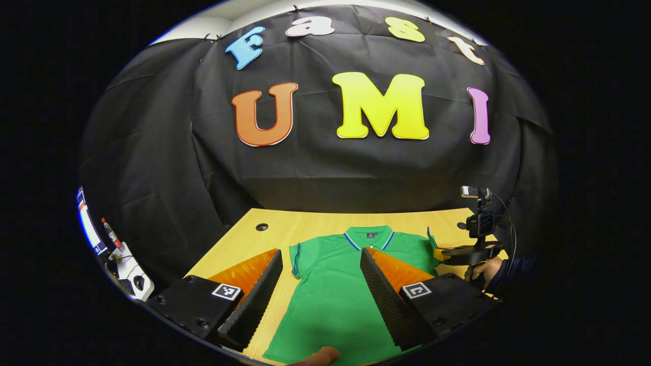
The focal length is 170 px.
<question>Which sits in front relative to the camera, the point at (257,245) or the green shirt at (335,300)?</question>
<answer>green shirt at (335,300)</answer>
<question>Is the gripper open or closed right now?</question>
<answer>The gripper is open, with its two fingers spread apart.</answer>
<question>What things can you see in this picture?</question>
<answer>A shirt, a table, colorful letters, a black curtain, gripper fingers, another device on the right and part of a hand.</answer>
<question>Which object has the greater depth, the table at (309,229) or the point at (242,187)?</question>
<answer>point at (242,187)</answer>
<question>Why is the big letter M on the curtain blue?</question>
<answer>It isn't blue; the M is yellow.</answer>
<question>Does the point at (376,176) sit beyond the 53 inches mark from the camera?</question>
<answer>No</answer>
